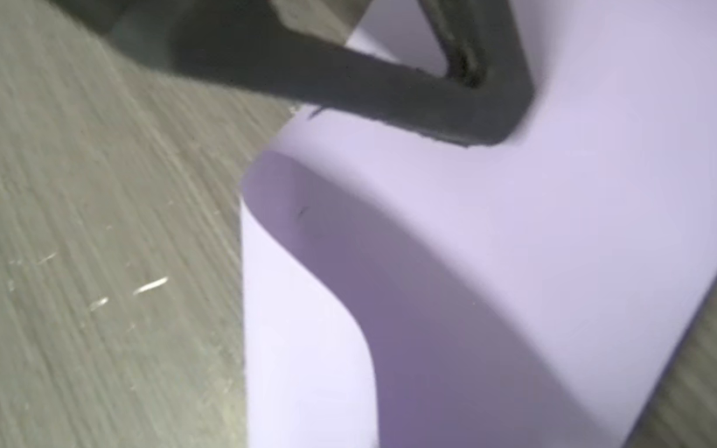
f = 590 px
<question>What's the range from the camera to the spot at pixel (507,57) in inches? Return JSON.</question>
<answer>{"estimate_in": 4.4}</answer>
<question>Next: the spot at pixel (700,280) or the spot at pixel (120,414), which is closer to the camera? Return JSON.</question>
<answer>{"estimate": "spot at pixel (700,280)"}</answer>
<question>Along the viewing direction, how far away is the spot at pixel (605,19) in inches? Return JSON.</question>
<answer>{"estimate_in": 4.7}</answer>
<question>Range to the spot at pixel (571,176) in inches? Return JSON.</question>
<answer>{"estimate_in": 4.7}</answer>
